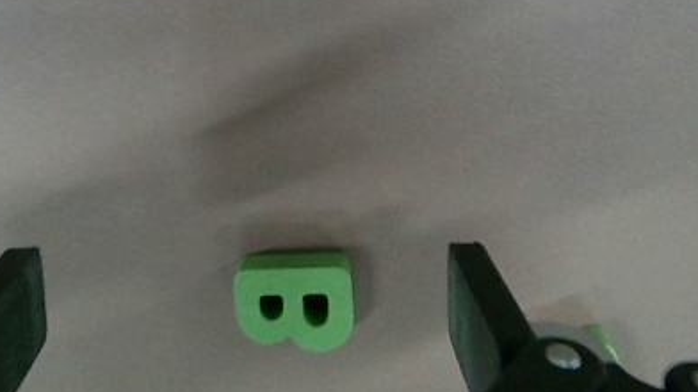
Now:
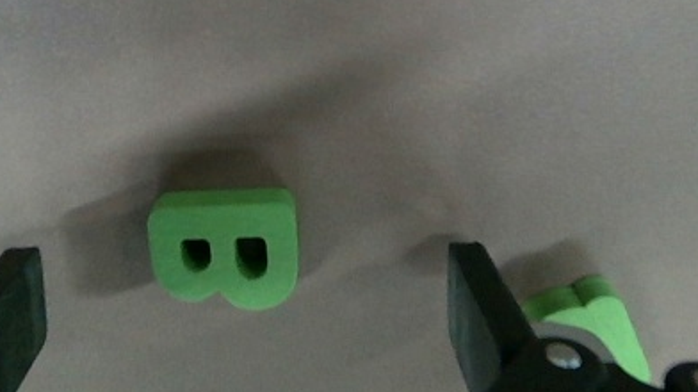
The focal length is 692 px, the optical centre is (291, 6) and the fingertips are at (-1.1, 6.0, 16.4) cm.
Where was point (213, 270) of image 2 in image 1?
[285, 319]
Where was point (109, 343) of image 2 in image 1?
[195, 374]
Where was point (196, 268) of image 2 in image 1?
[271, 317]
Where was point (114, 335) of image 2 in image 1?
[200, 368]
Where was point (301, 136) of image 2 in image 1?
[354, 208]
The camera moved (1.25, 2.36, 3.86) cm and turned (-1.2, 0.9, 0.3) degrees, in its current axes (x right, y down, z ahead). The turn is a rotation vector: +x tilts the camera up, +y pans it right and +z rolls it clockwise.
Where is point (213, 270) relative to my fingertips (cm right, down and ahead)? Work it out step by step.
Match in image 1: (285, 319)
Lens distortion: small
With the camera's turn undone = (285, 319) rotated by (1.2, -0.9, -0.3) degrees = (276, 302)
Disparity in x = 276 - 213 = 63 px
Pixels from centre = 276 - 291 = -15 px
Depth = (focal length * move right - pixels from centre * move ahead) / disparity = (692 * 1.25 - (-15) * 3.86) / 63 = (865 - (-57.9)) / 63 = 922.9 / 63 = 14.6 cm
Right of the camera = (x - centre x) * depth / focal length = (213 - 291) * 14.6 / 692 = -1.6 cm
Down from the camera = (y - centre y) * depth / focal length = (270 - 6) * 14.6 / 692 = 5.6 cm
Offset = (right, down, depth) - fingertips = (-1.6, 5.6, 14.6) - (-1.1, 6.0, 16.4) = (-0.5, -0.4, -1.8) cm
If I closed now, would that point be between the fingertips? yes
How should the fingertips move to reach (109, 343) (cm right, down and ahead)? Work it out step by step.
Match in image 1: (195, 374)
Lens distortion: small
With the camera's turn undone = (195, 374) rotated by (1.2, -0.9, -0.3) degrees = (187, 357)
Disparity in x = 187 - 109 = 78 px
Pixels from centre = 187 - 291 = -104 px
Depth = (focal length * move right - pixels from centre * move ahead) / disparity = (692 * 1.25 - (-104) * 3.86) / 78 = (865 - (-401.44)) / 78 = 1266.44 / 78 = 16.2 cm
Right of the camera = (x - centre x) * depth / focal length = (109 - 291) * 16.2 / 692 = -4.3 cm
Down from the camera = (y - centre y) * depth / focal length = (343 - 6) * 16.2 / 692 = 7.9 cm
Offset = (right, down, depth) - fingertips = (-4.3, 7.9, 16.2) - (-1.1, 6.0, 16.4) = (-3.2, 1.9, -0.2) cm
If I closed now, would that point be between the fingertips? no
